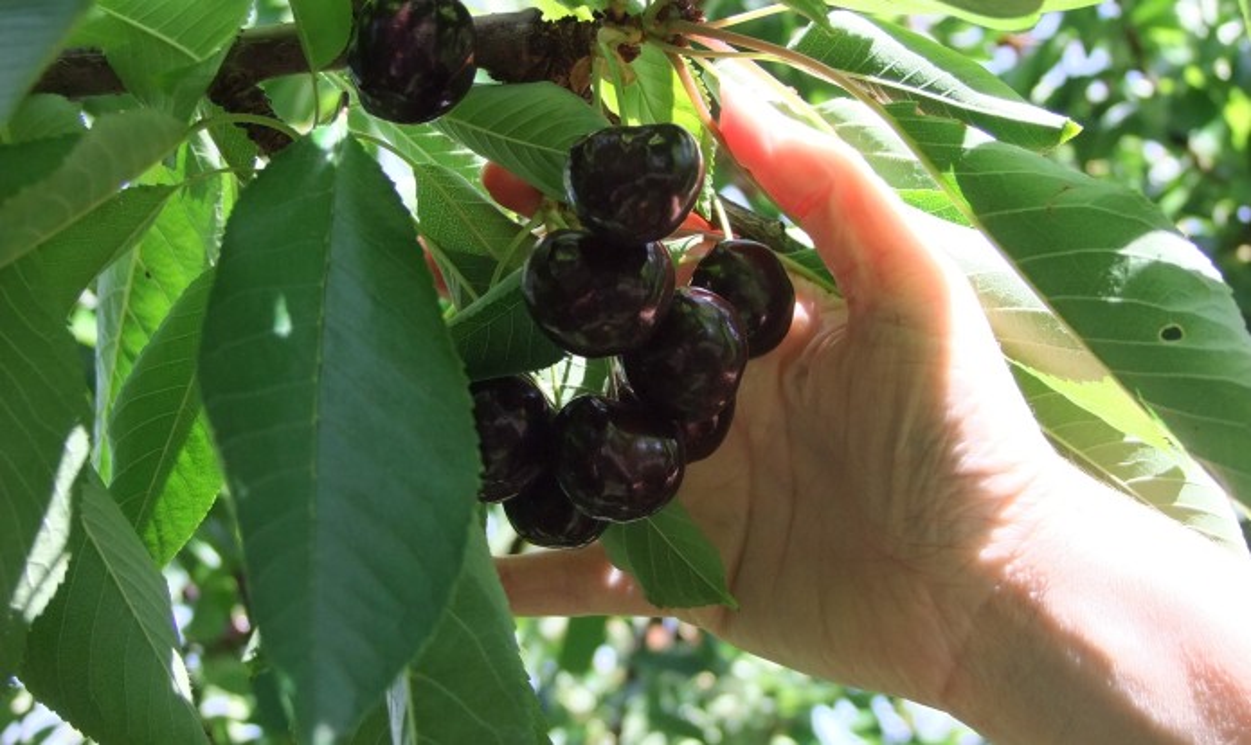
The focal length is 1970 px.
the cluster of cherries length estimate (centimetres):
8
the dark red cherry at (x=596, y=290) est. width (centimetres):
3
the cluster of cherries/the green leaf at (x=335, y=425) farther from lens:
cluster of cherries
